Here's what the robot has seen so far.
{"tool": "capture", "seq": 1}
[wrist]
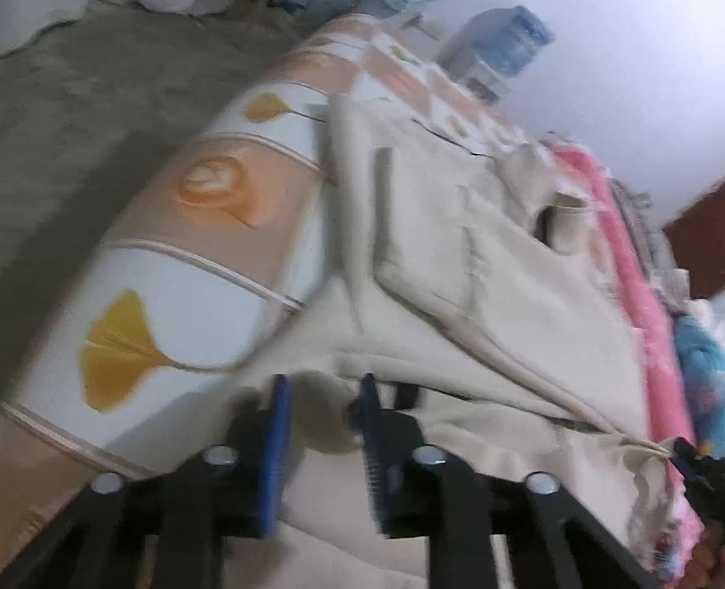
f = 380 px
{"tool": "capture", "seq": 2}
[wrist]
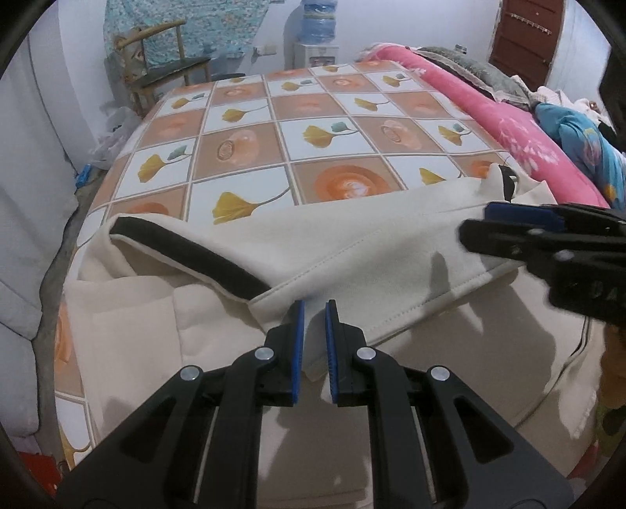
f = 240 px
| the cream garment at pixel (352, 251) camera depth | 12.7cm |
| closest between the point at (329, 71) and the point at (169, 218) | the point at (169, 218) |
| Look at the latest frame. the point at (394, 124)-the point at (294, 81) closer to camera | the point at (394, 124) |
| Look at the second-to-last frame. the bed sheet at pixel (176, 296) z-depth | 14.1cm |
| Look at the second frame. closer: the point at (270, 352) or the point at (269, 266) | the point at (270, 352) |
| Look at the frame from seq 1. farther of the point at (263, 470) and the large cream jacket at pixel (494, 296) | the large cream jacket at pixel (494, 296) |
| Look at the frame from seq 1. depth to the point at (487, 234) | 26.6cm |
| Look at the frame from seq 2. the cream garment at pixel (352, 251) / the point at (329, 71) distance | 46.3cm |
